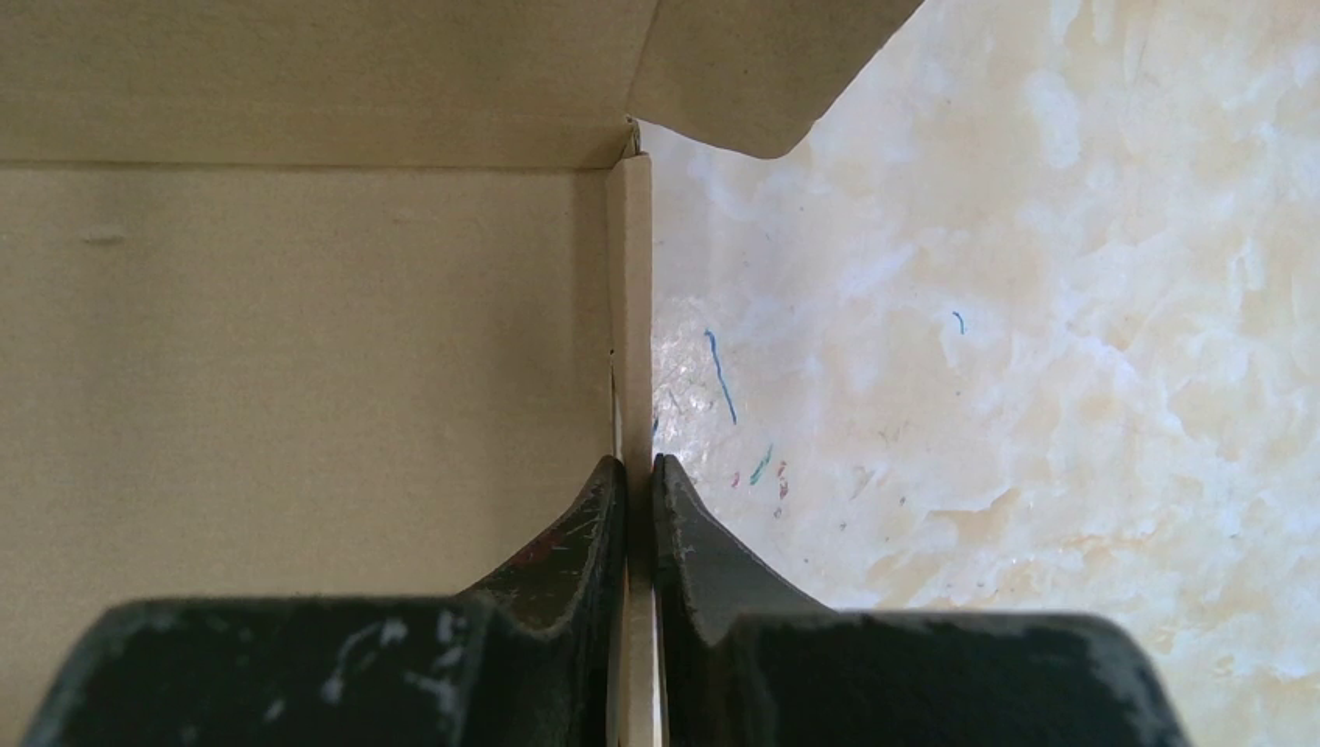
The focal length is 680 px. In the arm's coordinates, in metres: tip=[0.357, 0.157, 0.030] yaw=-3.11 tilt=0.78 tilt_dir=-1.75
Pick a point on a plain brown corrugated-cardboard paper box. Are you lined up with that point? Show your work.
Plain brown corrugated-cardboard paper box: at (327, 187)
Going straight down, the gripper lands at: (632, 457)
Error right in the picture ≈ -0.064 m
Error up in the picture ≈ 0.061 m
Picture right, in the arm's axes = (cos(yaw), sin(yaw)) = (cos(-3.11), sin(-3.11)) = (-1.000, -0.032)
Picture up, in the arm's axes = (-sin(yaw), cos(yaw)) = (0.032, -1.000)
Move = error right × picture right + error up × picture up = -0.064 × (-1.000, -0.032) + 0.061 × (0.032, -1.000) = (0.066, -0.059) m
Target = tip + move = (0.357, 0.157) + (0.066, -0.059) = (0.423, 0.098) m
Distance to move = √(0.066² + (-0.059)²) = 0.089 m
Lined up (within 0.02 m)? 0.089 ≥ 0.02, so no
